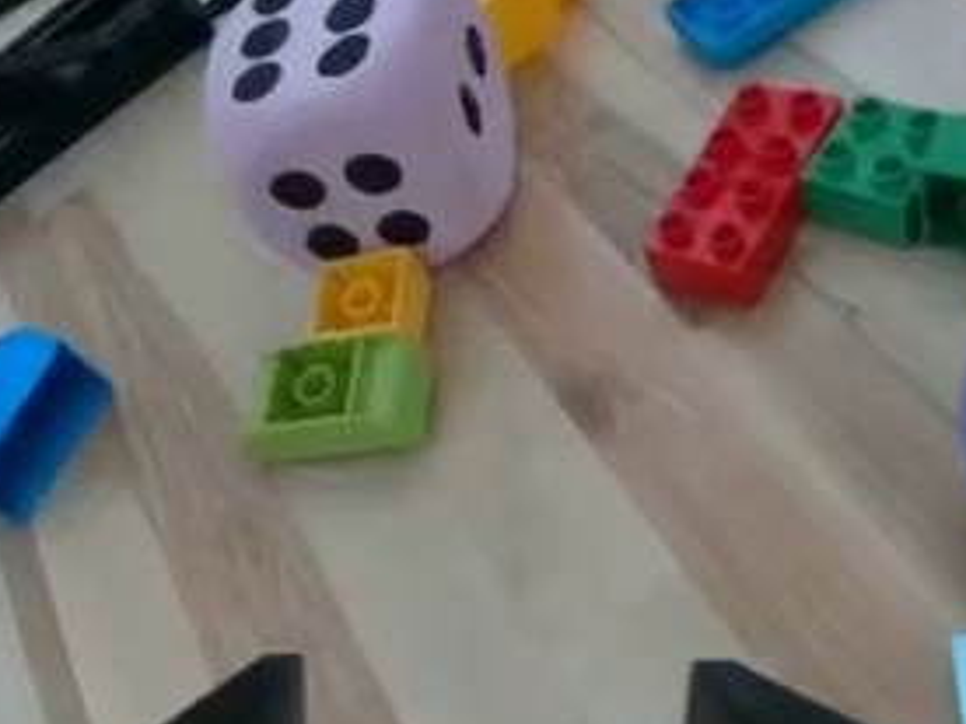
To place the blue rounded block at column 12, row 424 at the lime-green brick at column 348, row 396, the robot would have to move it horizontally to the right in the image.
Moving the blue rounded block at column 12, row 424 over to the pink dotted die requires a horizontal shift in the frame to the right.
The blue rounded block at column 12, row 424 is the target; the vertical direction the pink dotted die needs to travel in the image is down.
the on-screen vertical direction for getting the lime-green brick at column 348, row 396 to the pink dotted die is up
